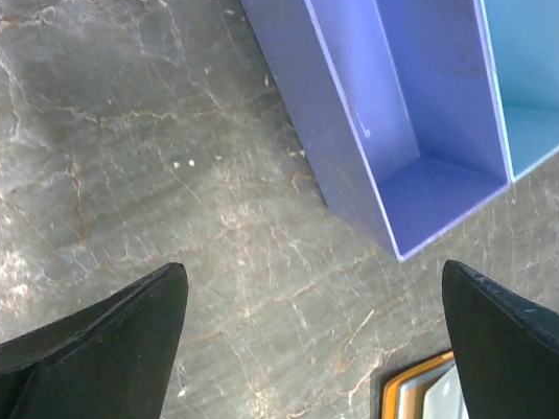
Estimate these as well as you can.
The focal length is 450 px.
* **the spot at pixel (389, 334)-the spot at pixel (99, 118) closer to camera:** The spot at pixel (99, 118)
* **the spot at pixel (50, 284) rearward offset from the spot at pixel (32, 0):** 0.03 m
* **camera range to the spot at pixel (261, 125):** 0.24 m
